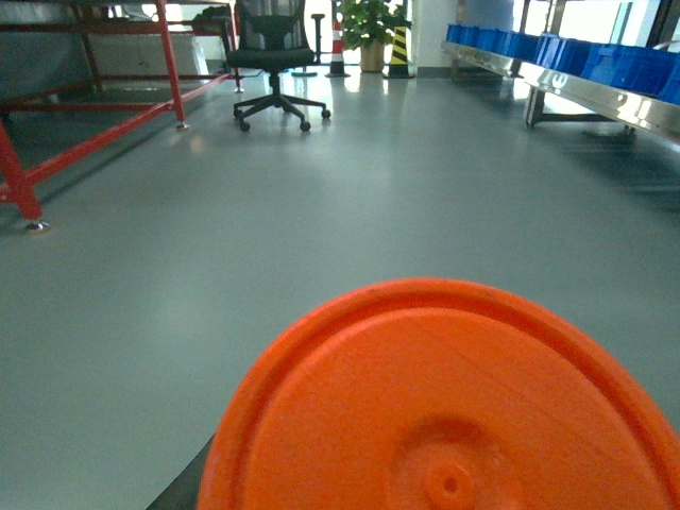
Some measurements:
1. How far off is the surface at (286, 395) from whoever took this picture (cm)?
Roughly 8.6 cm.
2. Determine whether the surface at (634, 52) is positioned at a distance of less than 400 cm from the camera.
Yes.
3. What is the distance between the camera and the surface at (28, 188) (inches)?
Roughly 54.7 in.
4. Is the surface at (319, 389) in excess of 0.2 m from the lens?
No.
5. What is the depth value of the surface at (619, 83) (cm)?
Roughly 163.2 cm.
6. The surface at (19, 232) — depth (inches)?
Roughly 56.2 in.
